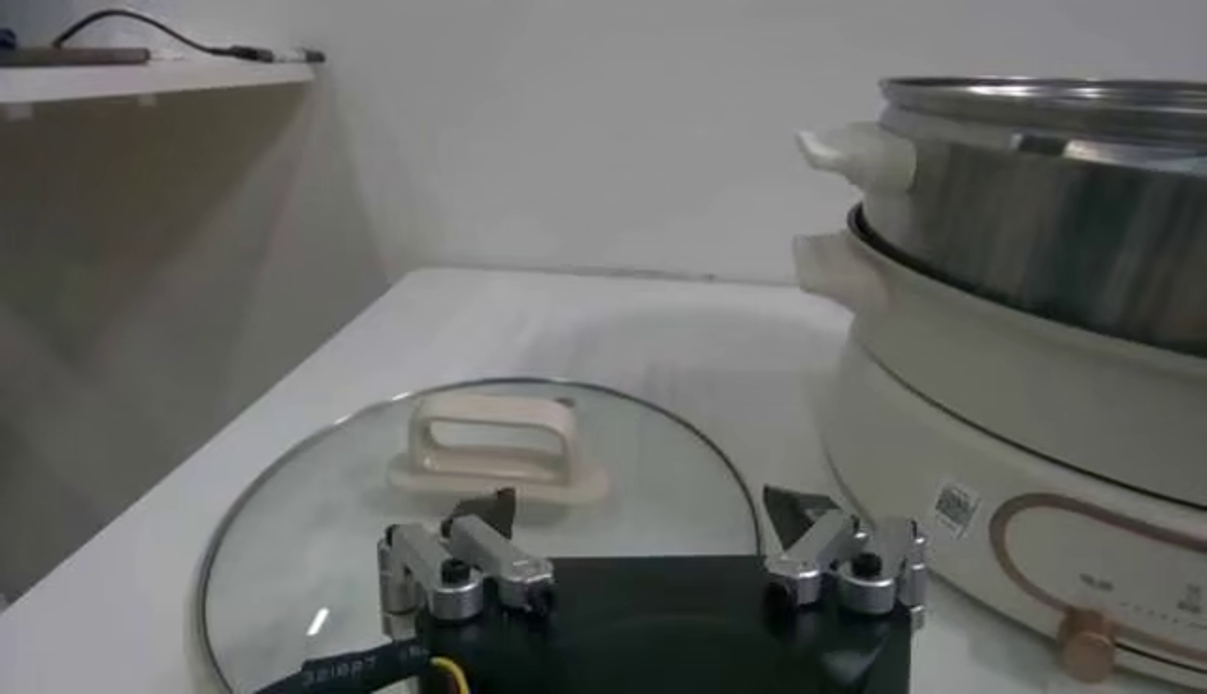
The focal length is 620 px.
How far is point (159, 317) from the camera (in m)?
0.777
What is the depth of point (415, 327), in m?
0.558
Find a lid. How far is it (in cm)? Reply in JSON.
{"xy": [287, 583], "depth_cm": 29.7}
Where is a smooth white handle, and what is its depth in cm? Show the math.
Location: (857, 149)
Endpoints: (806, 157), (915, 157)
Span in the image = 915 − 806 = 109 px
Actual span ≈ 4.6 cm
Depth = focal length × actual span ÷ span in the image = 620 × 4.6 ÷ 109 = 26.2 cm
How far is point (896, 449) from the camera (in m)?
0.305
